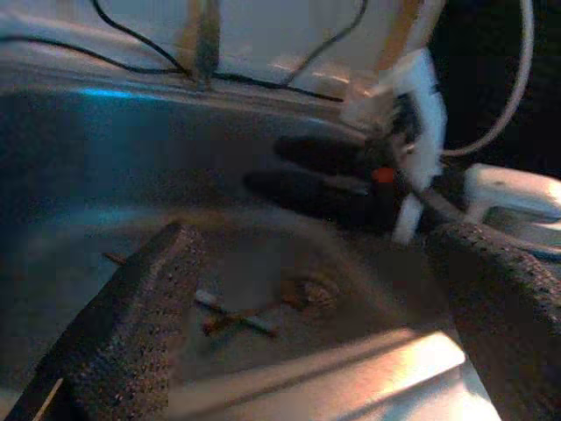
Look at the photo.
Q: Give the depth of the surface at (453, 380) relative to the camera.
A: 16.8 cm.
Q: closer one? the surface at (340, 246) / the surface at (55, 48)
A: The surface at (55, 48).
Q: Tell me if the surface at (269, 333) is farther away than the surface at (497, 243). Yes or no?
A: Yes.
Q: Can you tell how far the surface at (184, 106) is from the camera?
A: 41.4 cm.
Q: Tell me the distance between the surface at (55, 48) and the surface at (340, 246).
A: 44.3 cm.
Q: From where this photo was taken, how far away is the surface at (258, 374)?
A: 14.2 cm.
Q: Estimate the real-world distance between the surface at (258, 374) and the surface at (269, 333).
A: 26.2 cm.
